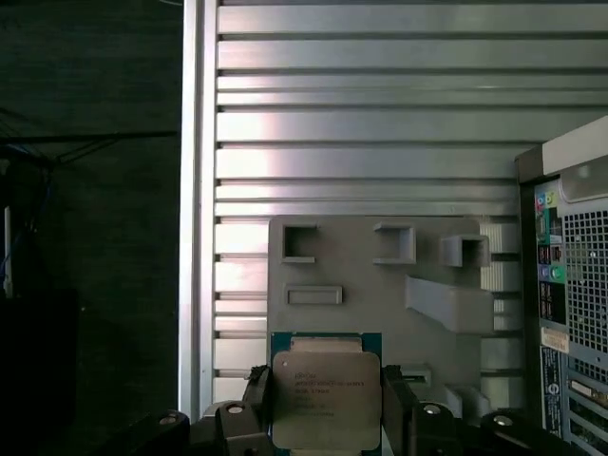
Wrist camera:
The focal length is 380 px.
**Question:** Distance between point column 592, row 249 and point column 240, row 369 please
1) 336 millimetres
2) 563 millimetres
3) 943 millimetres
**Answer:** 1

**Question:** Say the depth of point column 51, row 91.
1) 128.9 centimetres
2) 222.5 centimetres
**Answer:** 1

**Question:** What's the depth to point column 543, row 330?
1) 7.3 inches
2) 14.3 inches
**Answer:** 2

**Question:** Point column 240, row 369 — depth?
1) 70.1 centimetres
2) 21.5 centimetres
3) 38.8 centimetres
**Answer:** 3

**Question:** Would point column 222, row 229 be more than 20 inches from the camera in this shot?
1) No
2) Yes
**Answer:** 1

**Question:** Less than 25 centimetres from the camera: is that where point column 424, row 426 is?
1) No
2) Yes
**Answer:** 2

